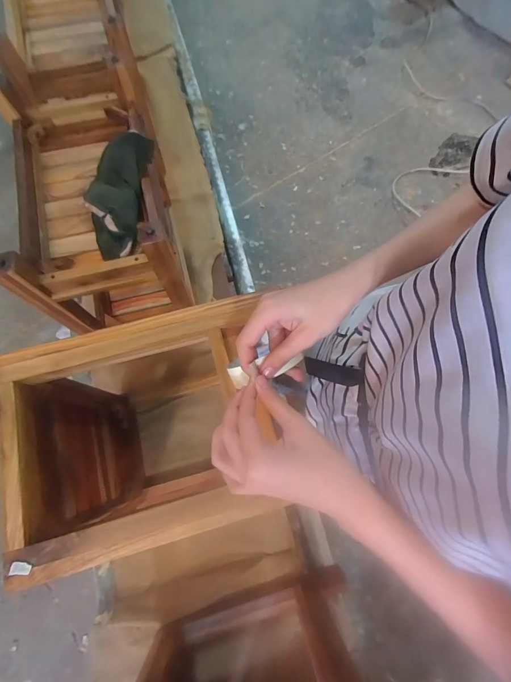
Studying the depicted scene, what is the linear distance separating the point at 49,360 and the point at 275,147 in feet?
6.138

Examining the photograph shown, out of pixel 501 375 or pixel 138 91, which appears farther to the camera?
pixel 138 91

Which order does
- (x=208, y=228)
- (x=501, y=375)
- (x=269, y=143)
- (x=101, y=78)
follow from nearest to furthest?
(x=501, y=375)
(x=101, y=78)
(x=208, y=228)
(x=269, y=143)

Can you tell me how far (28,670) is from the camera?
1072 mm

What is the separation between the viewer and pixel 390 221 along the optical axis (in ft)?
5.512

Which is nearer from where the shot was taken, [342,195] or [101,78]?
[101,78]

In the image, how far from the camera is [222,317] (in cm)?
49.3

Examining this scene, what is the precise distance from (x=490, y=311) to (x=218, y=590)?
3.023 ft

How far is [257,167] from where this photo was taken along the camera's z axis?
1.811m

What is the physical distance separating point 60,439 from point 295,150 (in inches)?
75.72

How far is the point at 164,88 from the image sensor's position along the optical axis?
132.9 centimetres

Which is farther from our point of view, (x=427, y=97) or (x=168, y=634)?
(x=427, y=97)

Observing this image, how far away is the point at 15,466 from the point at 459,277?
540 millimetres

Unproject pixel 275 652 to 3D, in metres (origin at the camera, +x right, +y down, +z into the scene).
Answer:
(0.049, 0.758, 0.788)

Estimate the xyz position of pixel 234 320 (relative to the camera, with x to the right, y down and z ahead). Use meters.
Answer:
(-0.032, -0.031, 0.493)

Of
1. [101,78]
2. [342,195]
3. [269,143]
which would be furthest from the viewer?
[269,143]

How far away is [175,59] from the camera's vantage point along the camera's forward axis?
1.434 meters

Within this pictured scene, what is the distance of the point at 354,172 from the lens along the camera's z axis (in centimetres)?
164.0

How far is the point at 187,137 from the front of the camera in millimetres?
1268

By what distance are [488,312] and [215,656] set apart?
1.021 meters

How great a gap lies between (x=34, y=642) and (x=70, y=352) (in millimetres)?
1303

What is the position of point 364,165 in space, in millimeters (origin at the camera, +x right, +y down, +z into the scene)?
(551, -891, 1638)

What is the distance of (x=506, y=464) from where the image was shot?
0.144 meters
